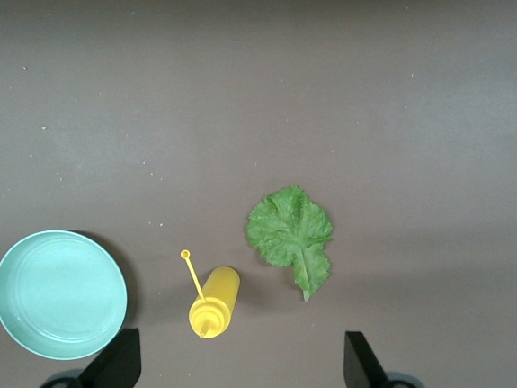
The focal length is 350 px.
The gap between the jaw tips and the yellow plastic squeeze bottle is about 233 millimetres.
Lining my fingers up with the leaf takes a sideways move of 44 millimetres to the right.
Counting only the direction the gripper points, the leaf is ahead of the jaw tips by 355 millimetres.
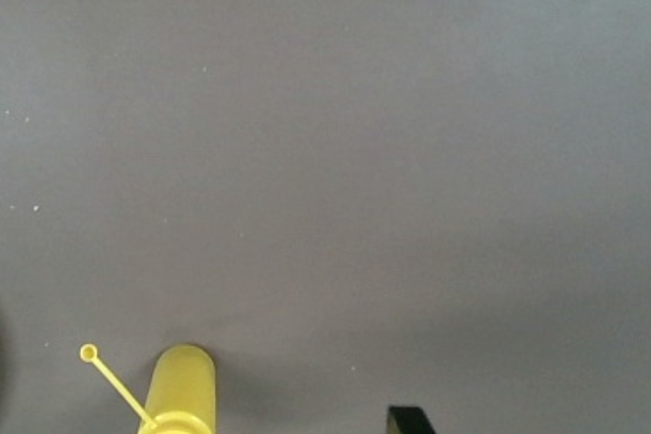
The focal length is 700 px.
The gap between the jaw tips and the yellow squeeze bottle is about 265 millimetres.
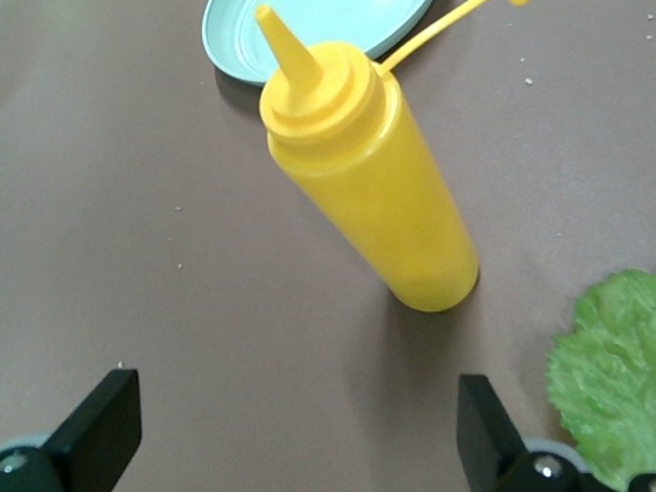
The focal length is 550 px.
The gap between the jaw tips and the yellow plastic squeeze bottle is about 75 millimetres.
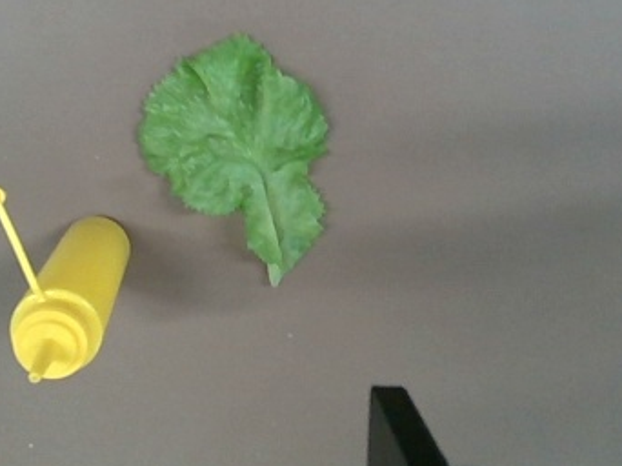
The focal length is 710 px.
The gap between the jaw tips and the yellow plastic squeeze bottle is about 200 millimetres.
